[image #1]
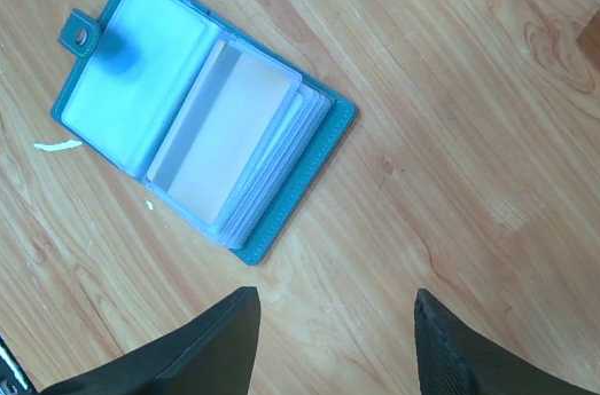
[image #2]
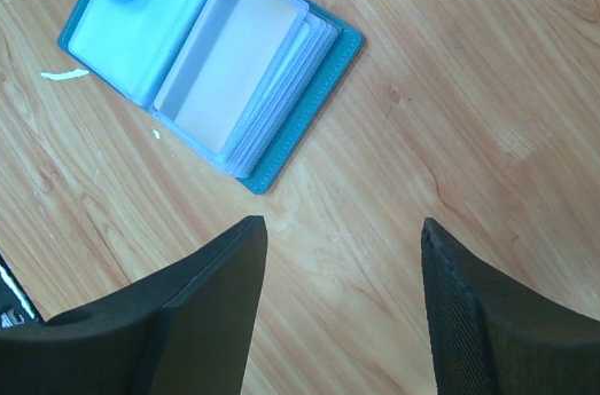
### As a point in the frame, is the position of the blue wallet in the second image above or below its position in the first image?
above

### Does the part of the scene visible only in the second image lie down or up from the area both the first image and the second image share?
down

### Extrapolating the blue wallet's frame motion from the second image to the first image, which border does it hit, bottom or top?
bottom

